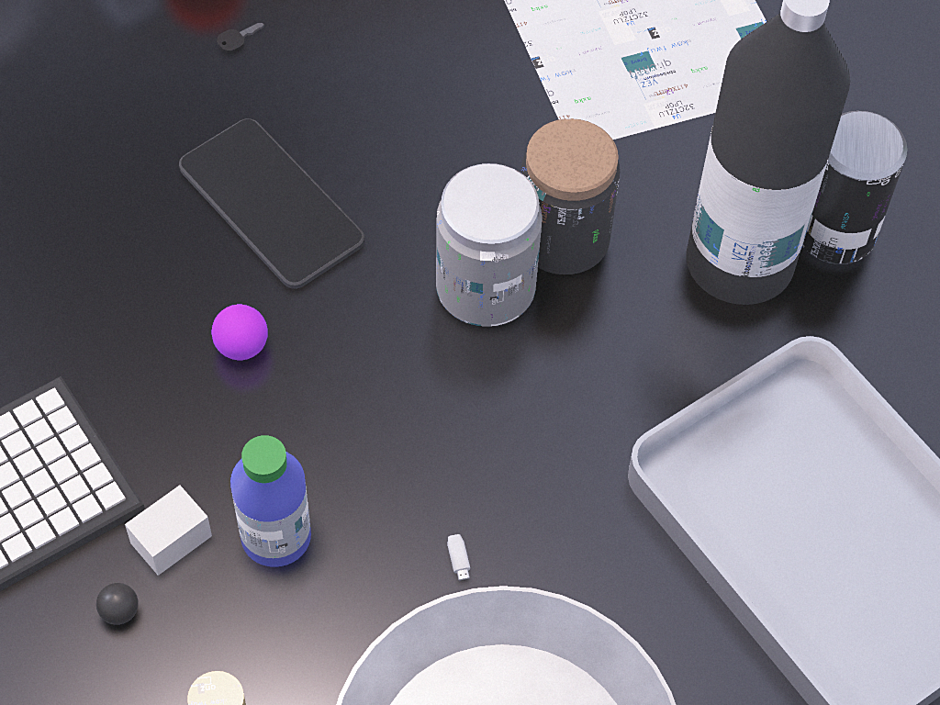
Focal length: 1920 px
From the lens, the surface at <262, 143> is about 5.2 feet away.
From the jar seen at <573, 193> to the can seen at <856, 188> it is 0.7 feet.
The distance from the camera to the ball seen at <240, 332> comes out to 4.8 feet.
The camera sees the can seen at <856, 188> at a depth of 4.8 feet.
